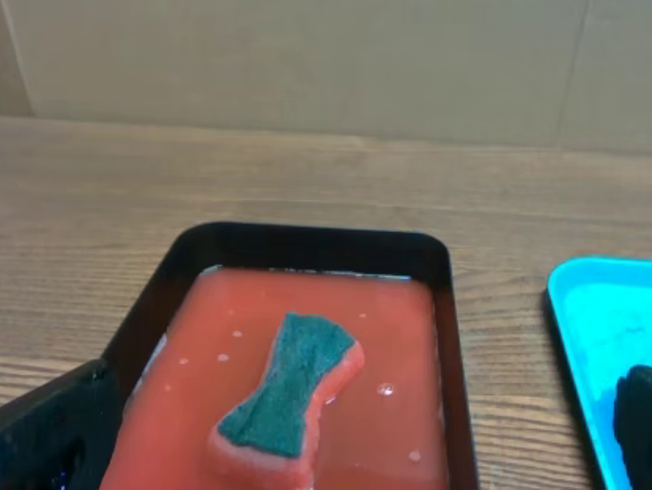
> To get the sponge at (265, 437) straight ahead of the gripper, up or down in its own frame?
down
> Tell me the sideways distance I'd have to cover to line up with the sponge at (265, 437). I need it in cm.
4.8 left
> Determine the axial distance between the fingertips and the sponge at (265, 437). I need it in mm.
93
